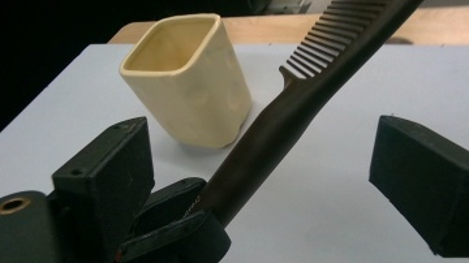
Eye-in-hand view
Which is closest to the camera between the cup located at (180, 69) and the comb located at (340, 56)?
The comb
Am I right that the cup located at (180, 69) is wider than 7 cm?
Yes
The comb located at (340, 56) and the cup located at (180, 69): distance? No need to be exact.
Approx. 15 cm
